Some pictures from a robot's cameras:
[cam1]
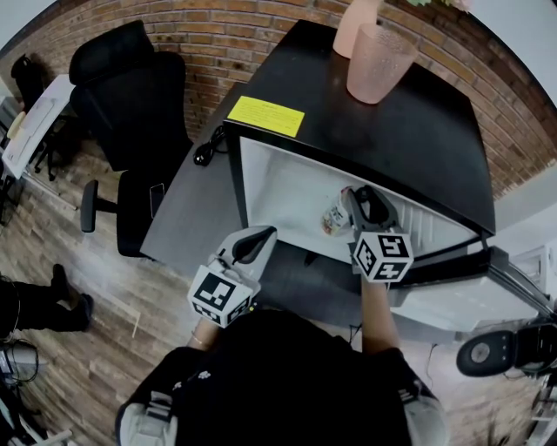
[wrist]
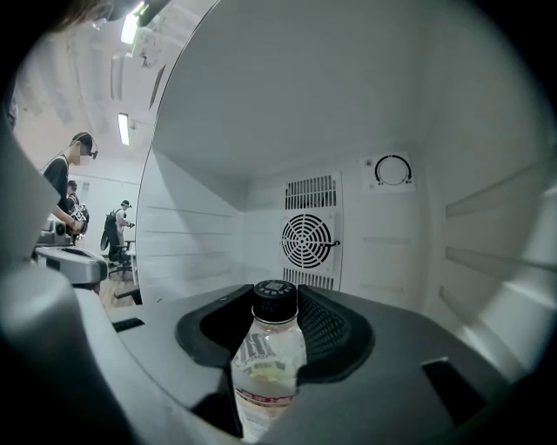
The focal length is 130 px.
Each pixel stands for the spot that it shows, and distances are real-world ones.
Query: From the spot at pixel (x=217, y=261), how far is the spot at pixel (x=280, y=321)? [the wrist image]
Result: Roughly 8.8 inches in a straight line.
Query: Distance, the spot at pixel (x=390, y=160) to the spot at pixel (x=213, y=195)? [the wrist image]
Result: ~12.3 inches
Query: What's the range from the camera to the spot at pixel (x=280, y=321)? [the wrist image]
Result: 3.4 inches, roughly.
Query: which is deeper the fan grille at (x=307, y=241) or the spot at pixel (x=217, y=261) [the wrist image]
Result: The farther one is the spot at pixel (x=217, y=261).
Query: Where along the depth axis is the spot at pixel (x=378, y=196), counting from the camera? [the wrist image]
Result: Its depth is about 5.7 inches.
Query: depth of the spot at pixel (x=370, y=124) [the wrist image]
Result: Maybe 4.0 inches.
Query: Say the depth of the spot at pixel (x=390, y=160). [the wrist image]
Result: Looks like 5.2 inches.
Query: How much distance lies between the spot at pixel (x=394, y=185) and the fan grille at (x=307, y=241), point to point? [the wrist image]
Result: My estimate is 5.6 inches.
